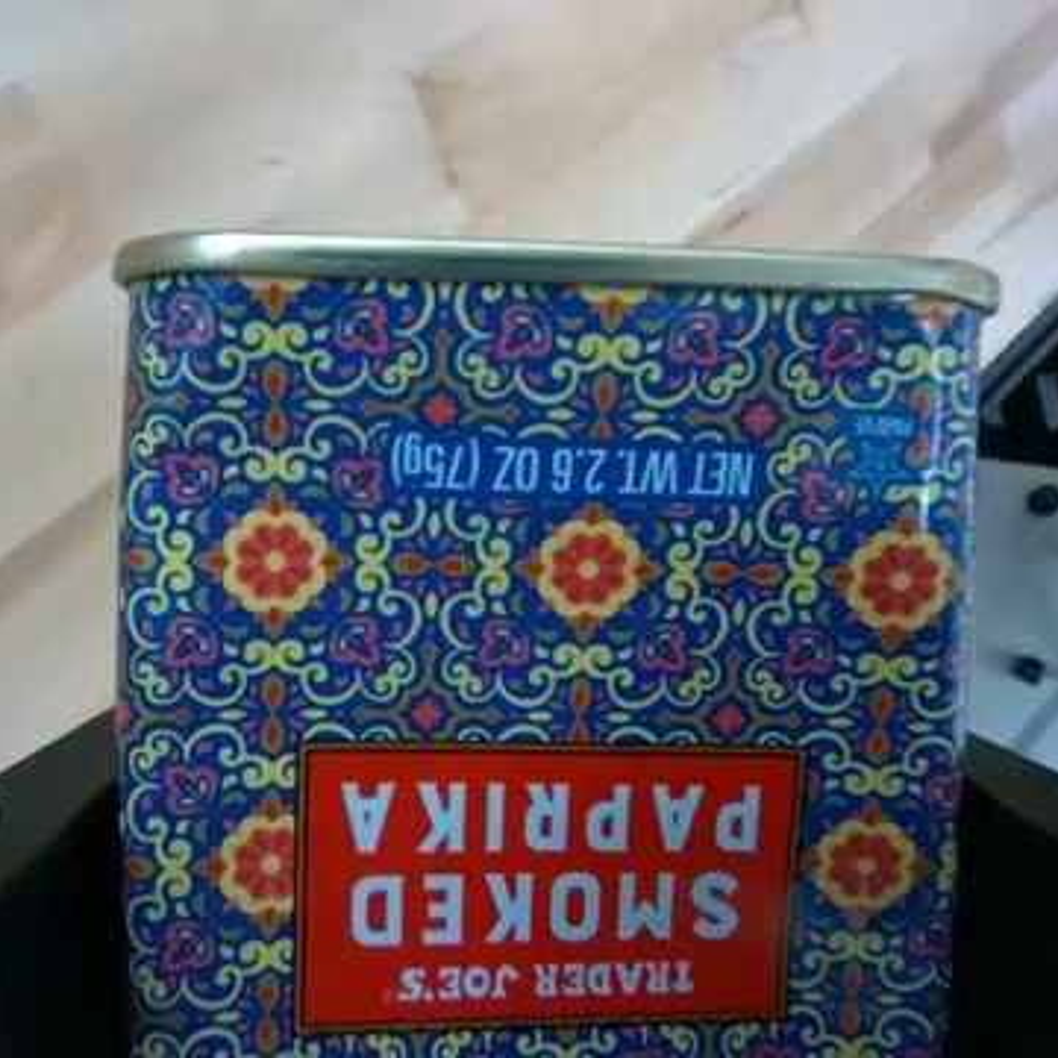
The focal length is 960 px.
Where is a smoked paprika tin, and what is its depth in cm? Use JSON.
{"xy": [551, 483], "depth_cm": 6.6}
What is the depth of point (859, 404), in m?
0.066
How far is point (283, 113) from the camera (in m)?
0.248
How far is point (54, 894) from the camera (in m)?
0.066
